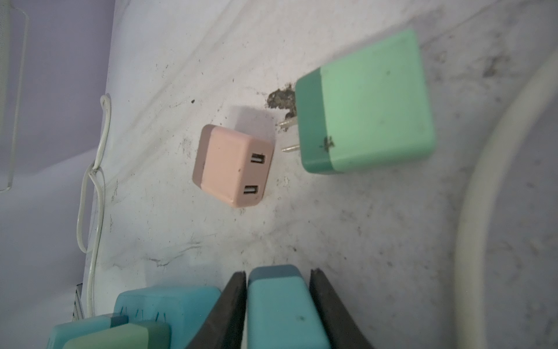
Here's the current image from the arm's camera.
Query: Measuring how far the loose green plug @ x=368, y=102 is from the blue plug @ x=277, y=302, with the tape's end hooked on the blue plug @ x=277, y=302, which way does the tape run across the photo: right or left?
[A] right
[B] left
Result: A
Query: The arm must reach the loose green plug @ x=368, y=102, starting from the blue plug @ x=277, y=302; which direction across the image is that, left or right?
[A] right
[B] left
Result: A
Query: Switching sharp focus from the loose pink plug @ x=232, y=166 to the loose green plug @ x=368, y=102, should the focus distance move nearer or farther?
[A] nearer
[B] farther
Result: A
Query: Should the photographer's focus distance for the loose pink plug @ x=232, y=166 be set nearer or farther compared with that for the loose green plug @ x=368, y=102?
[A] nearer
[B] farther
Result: B
